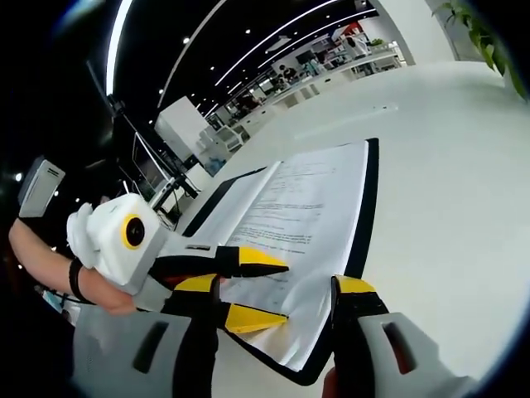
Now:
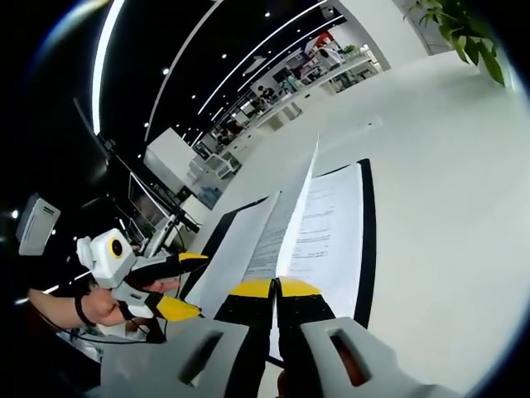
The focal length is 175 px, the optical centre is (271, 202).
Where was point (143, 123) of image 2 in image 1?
[158, 90]
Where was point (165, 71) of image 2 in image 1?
[185, 40]
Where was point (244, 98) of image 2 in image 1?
[264, 75]
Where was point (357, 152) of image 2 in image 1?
[367, 131]
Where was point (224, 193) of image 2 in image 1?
[228, 162]
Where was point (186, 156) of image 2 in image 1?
[198, 125]
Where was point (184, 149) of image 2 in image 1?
[196, 118]
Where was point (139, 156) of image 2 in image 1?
[150, 122]
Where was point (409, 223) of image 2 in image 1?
[415, 209]
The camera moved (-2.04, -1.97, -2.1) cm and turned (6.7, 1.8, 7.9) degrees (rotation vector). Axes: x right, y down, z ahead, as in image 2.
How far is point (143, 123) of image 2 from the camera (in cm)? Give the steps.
Match in image 1: (158, 90)
Lens distortion: too large to triangulate
Depth ~ 295.8 cm
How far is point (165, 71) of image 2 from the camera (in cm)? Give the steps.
Match in image 1: (185, 40)
Lens distortion: too large to triangulate
Depth ~ 192.6 cm
